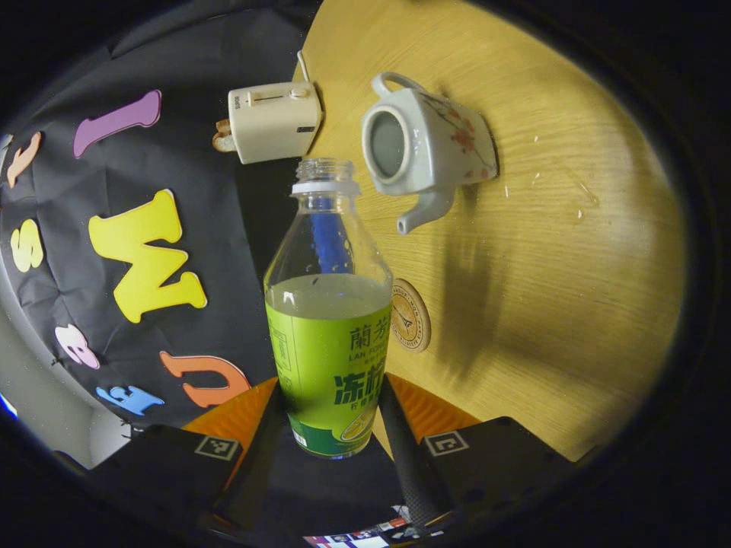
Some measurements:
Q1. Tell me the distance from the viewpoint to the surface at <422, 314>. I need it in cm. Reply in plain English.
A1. The z-distance from the camera to the surface at <422, 314> is 25 cm.

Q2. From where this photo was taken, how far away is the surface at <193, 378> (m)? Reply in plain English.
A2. From the viewpoint of this photo, the surface at <193, 378> is 0.57 m away.

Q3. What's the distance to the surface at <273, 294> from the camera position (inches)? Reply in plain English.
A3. The surface at <273, 294> is at a depth of 4 in.

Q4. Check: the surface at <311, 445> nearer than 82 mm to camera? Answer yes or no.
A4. no

